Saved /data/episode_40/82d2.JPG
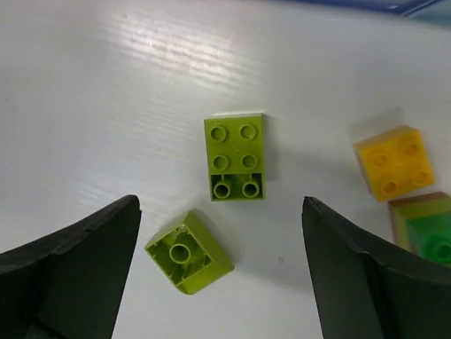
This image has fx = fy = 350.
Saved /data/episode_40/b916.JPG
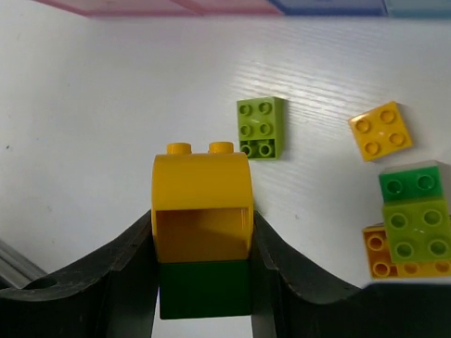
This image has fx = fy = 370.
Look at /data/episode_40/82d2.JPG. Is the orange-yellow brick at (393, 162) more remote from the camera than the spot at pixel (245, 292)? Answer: No
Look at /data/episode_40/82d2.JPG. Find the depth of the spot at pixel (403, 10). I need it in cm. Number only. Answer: 17
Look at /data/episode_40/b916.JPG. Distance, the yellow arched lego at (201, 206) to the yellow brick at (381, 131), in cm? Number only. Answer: 17
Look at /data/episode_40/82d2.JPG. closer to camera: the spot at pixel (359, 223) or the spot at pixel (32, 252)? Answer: spot at pixel (32, 252)
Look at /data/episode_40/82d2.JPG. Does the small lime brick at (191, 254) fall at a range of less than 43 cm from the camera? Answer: Yes
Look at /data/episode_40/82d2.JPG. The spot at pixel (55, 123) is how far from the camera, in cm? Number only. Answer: 22
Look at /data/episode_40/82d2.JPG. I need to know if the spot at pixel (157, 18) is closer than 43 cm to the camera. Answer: Yes
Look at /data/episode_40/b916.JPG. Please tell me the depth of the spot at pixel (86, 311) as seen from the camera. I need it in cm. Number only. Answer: 6
